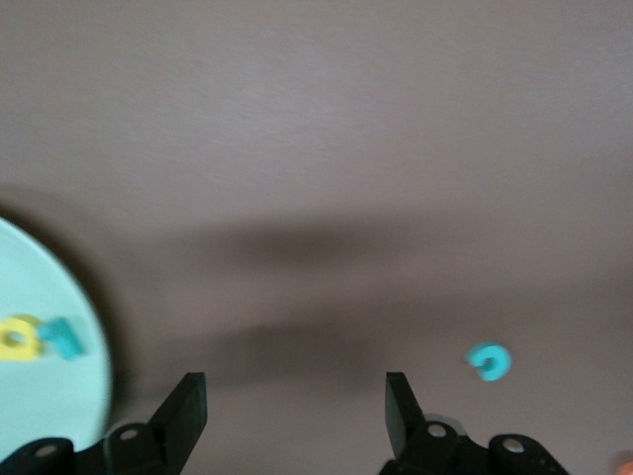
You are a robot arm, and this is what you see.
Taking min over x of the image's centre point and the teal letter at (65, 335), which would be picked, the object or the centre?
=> the object
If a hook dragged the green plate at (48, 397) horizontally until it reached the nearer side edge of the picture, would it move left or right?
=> left
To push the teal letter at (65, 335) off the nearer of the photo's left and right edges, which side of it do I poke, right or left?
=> right
